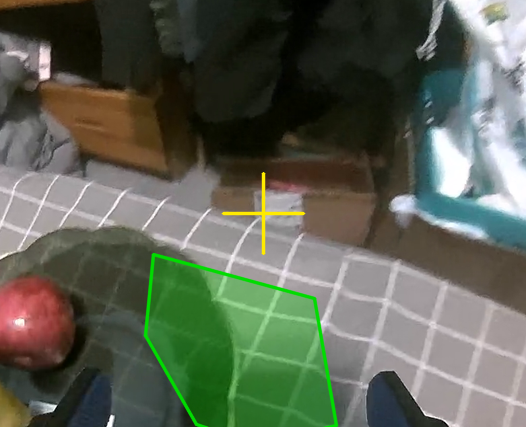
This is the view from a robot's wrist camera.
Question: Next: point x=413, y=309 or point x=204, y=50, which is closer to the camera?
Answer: Point x=413, y=309, it seems.

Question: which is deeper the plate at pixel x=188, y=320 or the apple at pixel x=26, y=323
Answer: Farther: the plate

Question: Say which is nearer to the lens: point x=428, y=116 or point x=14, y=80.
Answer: Point x=428, y=116 is nearer.

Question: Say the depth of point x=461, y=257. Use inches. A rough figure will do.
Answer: Estimated at 18 in.

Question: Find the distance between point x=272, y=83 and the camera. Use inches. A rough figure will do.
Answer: Close to 20 in.

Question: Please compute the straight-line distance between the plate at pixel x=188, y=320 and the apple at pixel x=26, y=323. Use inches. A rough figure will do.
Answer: roughly 4 in

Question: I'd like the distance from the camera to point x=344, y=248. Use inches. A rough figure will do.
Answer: That's 12 in.

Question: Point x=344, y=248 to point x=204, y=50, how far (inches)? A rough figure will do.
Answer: Roughly 12 in in a straight line.

